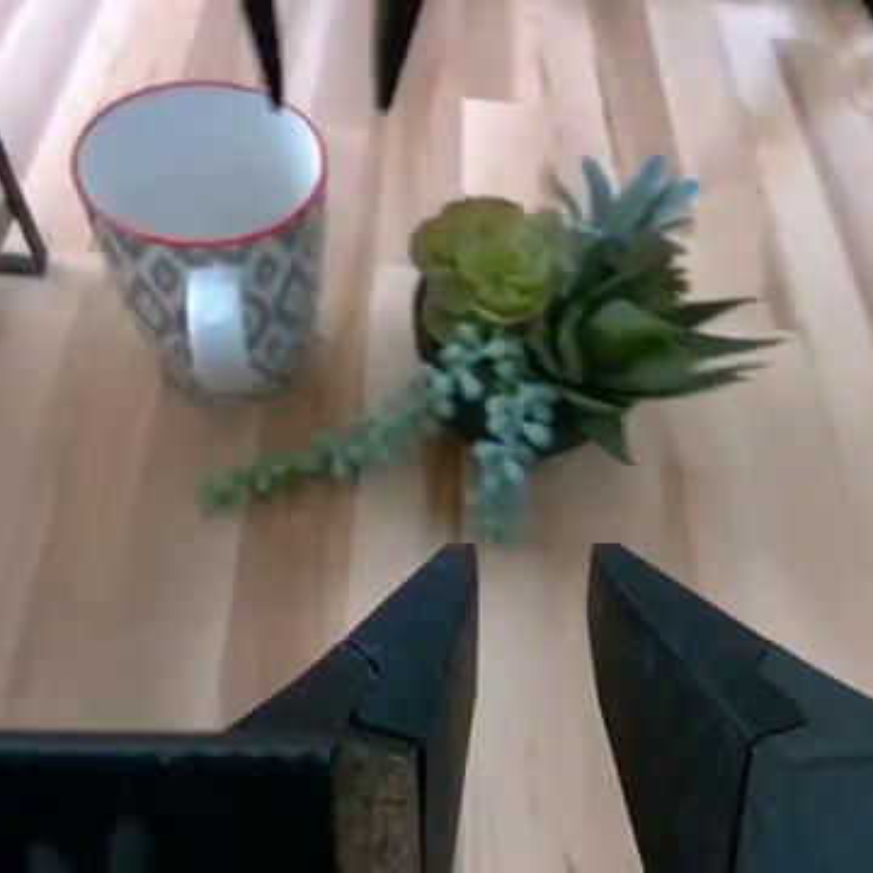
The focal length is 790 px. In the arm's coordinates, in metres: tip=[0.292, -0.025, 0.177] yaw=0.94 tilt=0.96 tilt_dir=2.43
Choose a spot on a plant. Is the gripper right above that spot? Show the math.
Plant: at (566, 306)
Going straight down, the gripper lands at: (440, 818)
Gap right in the picture ≈ 0.034 m
Gap up in the picture ≈ 0.149 m
Picture right, in the arm's axes = (cos(yaw), sin(yaw)) = (cos(0.94), sin(0.94)) = (0.590, 0.808)
Picture up, in the arm's axes = (-sin(yaw), cos(yaw)) = (-0.808, 0.590)
Move = gap right · picture right + gap up · picture up = 0.034 · (0.590, 0.808) + 0.149 · (-0.808, 0.590) = (-0.100, 0.115) m
Target = tip + move = (0.292, -0.025) + (-0.100, 0.115) = (0.192, 0.090) m
Distance to move = √((-0.100)² + 0.115²) = 0.152 m
Lined up (within 0.02 m)? 0.152 ≥ 0.02, so no
